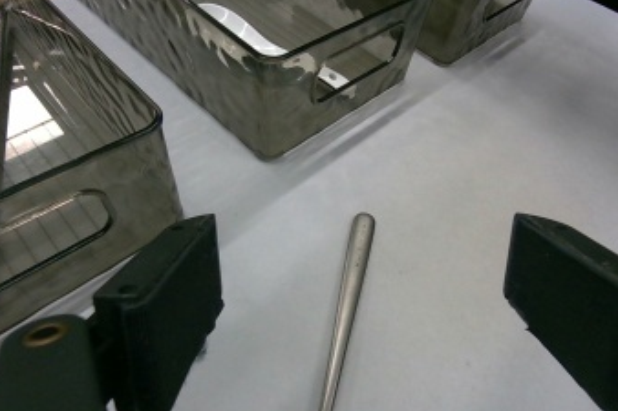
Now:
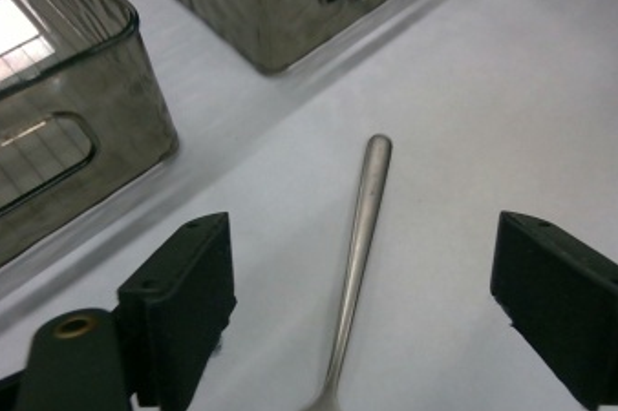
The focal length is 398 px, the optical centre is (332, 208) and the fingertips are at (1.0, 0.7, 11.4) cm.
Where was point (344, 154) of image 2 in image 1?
[332, 230]
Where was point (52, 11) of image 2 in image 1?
[83, 107]
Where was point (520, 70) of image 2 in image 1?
[488, 158]
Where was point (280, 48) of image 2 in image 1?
[277, 138]
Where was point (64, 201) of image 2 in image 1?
[76, 269]
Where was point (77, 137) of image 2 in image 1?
[93, 212]
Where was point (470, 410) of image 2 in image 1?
out of view
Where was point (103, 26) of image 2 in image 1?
[129, 121]
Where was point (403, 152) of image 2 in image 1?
[385, 229]
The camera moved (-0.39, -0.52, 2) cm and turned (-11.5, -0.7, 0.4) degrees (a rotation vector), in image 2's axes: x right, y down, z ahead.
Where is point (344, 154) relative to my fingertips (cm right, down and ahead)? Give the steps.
Same point in image 1: (332, 230)
Lens distortion: small
Without the rotation = (332, 230) rotated by (11.5, 0.7, -0.4) degrees = (337, 150)
Disparity in x = 337 − 344 = -7 px, too small to triangulate
Depth ≈ 20.8 cm
Right of the camera = (x − centre x) × depth / focal length = (344 − 332) × 20.8 / 398 = 0.6 cm
Down from the camera = (y − centre y) × depth / focal length = (154 − 208) × 20.8 / 398 = -2.8 cm
From the fingertips = (right, down, depth) − fingertips = (0.6, -2.8, 20.8) − (1.0, 0.7, 11.4) = (-0.4, -3.5, 9.4) cm
Between the fingers? no
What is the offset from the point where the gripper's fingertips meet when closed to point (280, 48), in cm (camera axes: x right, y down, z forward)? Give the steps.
Same point in image 1: (277, 138)
Lens distortion: small
Without the rotation = (277, 138) rotated by (11.5, 0.7, -0.4) degrees = (278, 52)
Disparity in y = 52 − 48 = 4 px, too small to triangulate
Depth ≈ 20.7 cm
Right of the camera = (x − centre x) × depth / focal length = (280 − 332) × 20.7 / 398 = -2.7 cm
Down from the camera = (y − centre y) × depth / focal length = (48 − 208) × 20.7 / 398 = -8.3 cm
From the fingertips = (right, down, depth) − fingertips = (-2.7, -8.3, 20.7) − (1.0, 0.7, 11.4) = (-3.7, -9.0, 9.3) cm
Between the fingers? no
